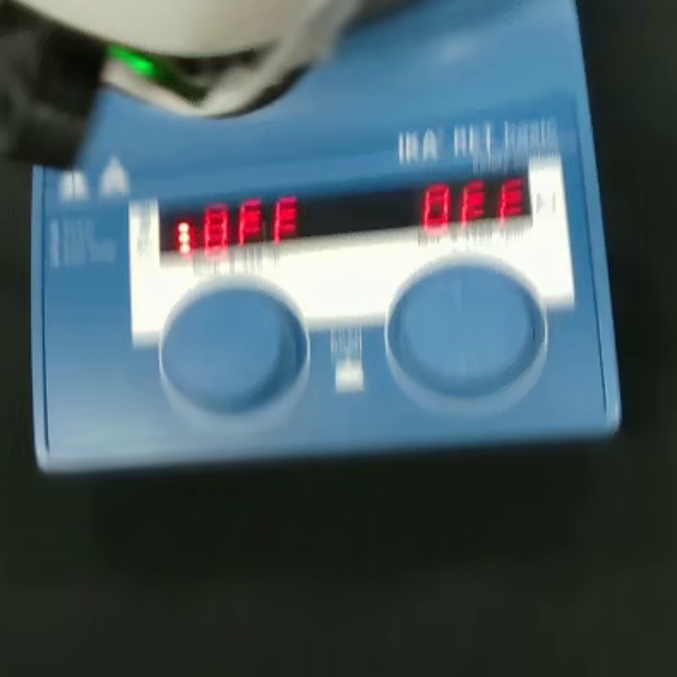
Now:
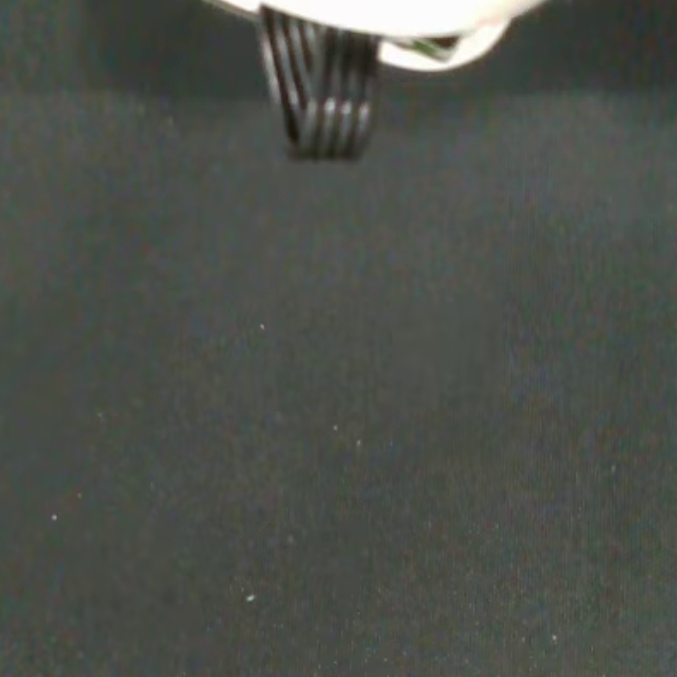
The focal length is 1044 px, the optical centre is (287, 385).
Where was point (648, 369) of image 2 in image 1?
out of view
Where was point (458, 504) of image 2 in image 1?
out of view
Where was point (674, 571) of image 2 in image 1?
out of view
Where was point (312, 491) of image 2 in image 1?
out of view
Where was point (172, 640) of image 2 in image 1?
out of view
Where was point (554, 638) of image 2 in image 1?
out of view
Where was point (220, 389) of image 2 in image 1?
out of view
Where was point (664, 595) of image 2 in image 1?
out of view
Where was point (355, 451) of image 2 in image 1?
out of view
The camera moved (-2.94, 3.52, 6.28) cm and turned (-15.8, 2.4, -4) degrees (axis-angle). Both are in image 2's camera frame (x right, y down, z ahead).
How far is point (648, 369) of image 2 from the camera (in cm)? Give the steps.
Same point in image 1: out of view, so can't triangulate
Depth by eye ≈ 21.1 cm
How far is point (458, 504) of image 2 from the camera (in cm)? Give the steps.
Same point in image 1: out of view, so can't triangulate
Depth by eye ≈ 20.8 cm
